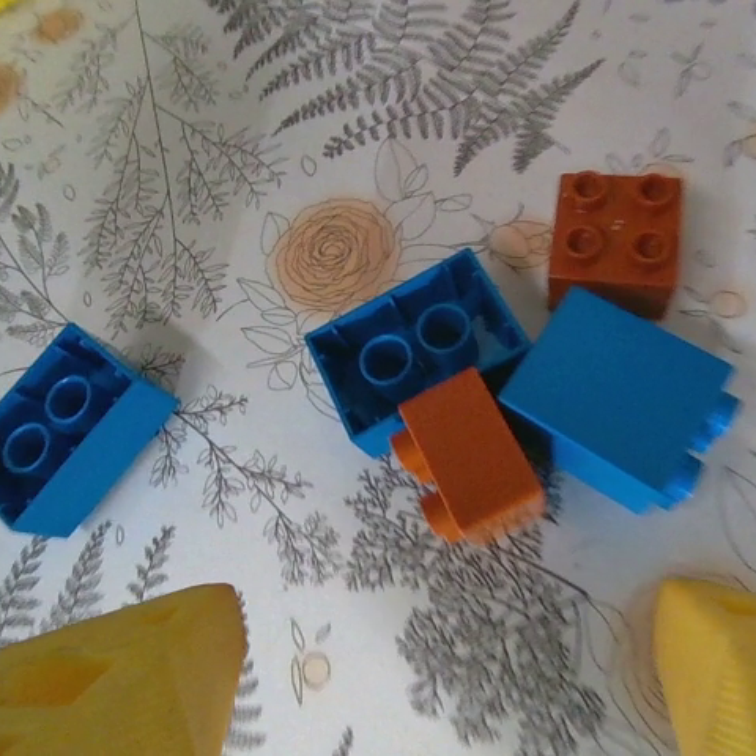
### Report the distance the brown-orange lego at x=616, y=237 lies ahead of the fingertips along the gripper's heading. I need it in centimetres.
8.4 cm ahead.

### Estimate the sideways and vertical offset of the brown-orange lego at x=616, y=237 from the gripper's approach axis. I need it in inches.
It's 1.7 in to the right and 1.5 in up.

